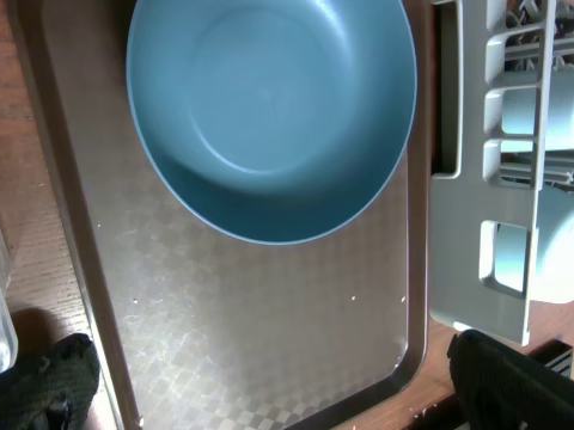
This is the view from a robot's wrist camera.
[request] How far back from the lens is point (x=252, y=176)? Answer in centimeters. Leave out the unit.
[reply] 28.8
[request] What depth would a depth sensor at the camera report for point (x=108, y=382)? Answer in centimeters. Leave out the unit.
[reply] 26.6
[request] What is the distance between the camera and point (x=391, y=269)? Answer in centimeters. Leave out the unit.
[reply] 38.3
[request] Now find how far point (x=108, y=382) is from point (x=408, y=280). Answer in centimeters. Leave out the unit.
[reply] 28.5
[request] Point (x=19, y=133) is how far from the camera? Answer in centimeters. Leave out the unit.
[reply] 21.7
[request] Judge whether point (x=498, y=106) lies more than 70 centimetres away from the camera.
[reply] No.
